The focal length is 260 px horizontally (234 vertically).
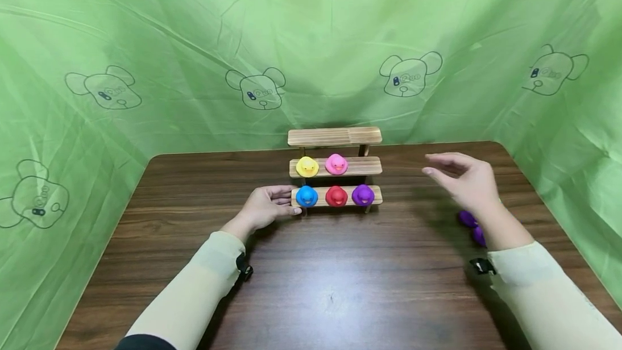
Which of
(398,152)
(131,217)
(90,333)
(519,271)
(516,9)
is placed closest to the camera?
(519,271)

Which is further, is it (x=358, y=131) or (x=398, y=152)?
(x=398, y=152)

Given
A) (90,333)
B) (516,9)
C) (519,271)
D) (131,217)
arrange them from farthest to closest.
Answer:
(131,217), (90,333), (516,9), (519,271)

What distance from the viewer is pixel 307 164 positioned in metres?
0.54

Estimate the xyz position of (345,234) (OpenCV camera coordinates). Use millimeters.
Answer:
(76, 145, 586)

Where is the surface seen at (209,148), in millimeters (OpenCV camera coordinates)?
(-277, -80, 723)

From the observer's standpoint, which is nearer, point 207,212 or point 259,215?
point 259,215

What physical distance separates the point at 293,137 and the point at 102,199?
43.9 cm

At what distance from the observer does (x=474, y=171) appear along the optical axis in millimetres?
445

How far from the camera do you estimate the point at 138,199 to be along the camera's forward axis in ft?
2.20

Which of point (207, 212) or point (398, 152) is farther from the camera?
point (398, 152)

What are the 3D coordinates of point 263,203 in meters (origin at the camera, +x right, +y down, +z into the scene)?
(-0.096, 0.062, 0.532)

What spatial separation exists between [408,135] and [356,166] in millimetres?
234

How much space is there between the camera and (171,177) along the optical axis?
2.330 ft

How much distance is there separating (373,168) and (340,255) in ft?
0.70

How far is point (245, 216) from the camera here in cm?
50.0

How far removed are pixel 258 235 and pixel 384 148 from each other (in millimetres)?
463

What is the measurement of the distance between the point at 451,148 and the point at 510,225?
0.42m

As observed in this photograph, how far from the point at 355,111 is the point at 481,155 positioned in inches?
15.87

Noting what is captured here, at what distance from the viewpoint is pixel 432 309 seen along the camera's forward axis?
48.5cm

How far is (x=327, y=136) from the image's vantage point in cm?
56.5

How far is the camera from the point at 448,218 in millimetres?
595

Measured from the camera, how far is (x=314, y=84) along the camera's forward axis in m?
0.53
